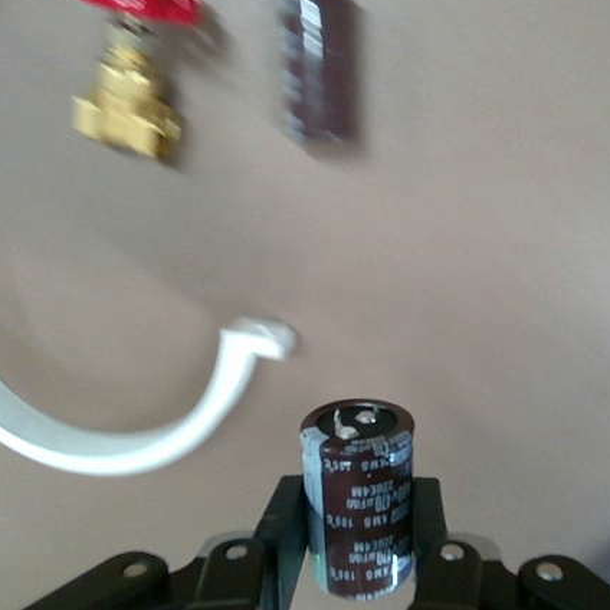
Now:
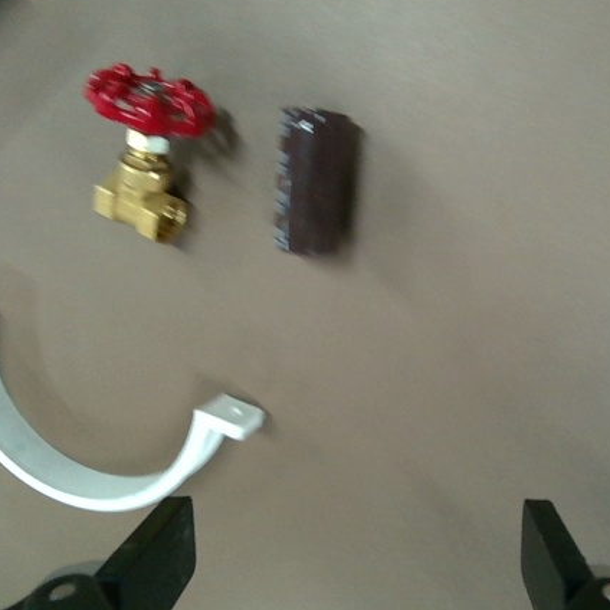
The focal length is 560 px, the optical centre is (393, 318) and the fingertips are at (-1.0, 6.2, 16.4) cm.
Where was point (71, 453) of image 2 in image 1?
[75, 421]
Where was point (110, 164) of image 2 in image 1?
[87, 74]
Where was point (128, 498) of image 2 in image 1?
[157, 451]
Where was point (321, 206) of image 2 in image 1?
[333, 85]
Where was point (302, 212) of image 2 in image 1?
[317, 92]
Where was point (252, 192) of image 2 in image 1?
[250, 91]
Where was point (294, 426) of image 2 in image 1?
[325, 341]
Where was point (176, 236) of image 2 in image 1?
[172, 152]
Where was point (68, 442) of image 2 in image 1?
[70, 409]
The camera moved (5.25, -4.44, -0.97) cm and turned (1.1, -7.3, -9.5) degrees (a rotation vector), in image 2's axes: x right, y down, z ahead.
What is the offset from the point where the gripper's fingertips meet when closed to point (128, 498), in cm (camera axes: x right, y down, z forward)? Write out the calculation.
Same point in image 1: (157, 451)
Lens distortion: small
Corrected for the turn = (157, 451) rotated by (-1.1, 7.3, 9.5) degrees = (218, 423)
Shift in x = 218 - 128 = 90 px
Pixels from centre = 218 - 393 = -175 px
Depth = (focal length * move right - pixels from centre * move ahead) / shift = (560 * 5.25 - (-175) * (-0.97)) / 90 = (2940 - 169.75) / 90 = 2770.25 / 90 = 30.8 cm
Right of the camera ≈ -14.7 cm
Down from the camera ≈ 10.0 cm
From the fingertips = (right, down, depth) - fingertips = (-14.7, 10.0, 30.8) - (-1.0, 6.2, 16.4) = (-13.7, 3.8, 14.4) cm
Between the fingers? no
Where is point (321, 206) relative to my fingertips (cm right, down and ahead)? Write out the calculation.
Same point in image 1: (333, 85)
Lens distortion: small
Corrected for the turn = (333, 85) rotated by (-1.1, 7.3, 9.5) degrees = (442, 97)
Shift in x = 442 - 321 = 121 px
Pixels from centre = 442 - 393 = 49 px
Depth = (focal length * move right - pixels from centre * move ahead) / shift = (560 * 5.25 - 49 * (-0.97)) / 121 = (2940 - (-47.53)) / 121 = 2987.53 / 121 = 24.7 cm
Right of the camera = (x - centre x) * depth / focal length = (321 - 393) * 24.7 / 560 = -3.2 cm
Down from the camera = (y - centre y) * depth / focal length = (206 - 318) * 24.7 / 560 = -4.9 cm
From the fingertips = (right, down, depth) - fingertips = (-3.2, -4.9, 24.7) - (-1.0, 6.2, 16.4) = (-2.2, -11.1, 8.3) cm
Between the fingers? no
